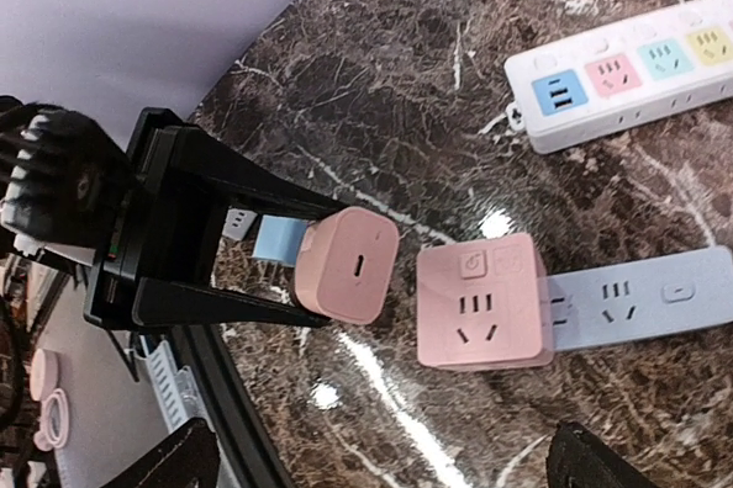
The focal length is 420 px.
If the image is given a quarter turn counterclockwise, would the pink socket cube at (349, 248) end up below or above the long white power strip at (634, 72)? Below.
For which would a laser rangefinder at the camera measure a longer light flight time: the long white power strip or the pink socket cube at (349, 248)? The long white power strip.
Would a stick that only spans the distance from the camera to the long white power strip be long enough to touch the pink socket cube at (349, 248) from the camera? Yes.
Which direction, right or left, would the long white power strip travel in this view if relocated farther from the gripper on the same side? Right.
